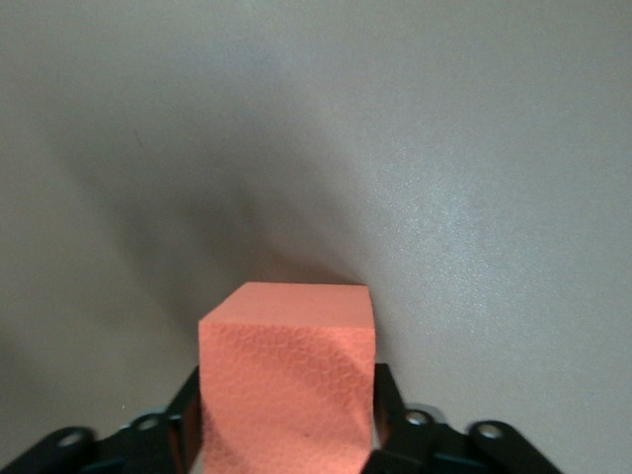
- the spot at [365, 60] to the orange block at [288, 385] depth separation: 0.05 m
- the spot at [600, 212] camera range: 0.17 m
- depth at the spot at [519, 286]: 0.18 m
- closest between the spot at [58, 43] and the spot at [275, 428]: the spot at [275, 428]
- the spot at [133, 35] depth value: 0.18 m
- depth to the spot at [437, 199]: 0.17 m
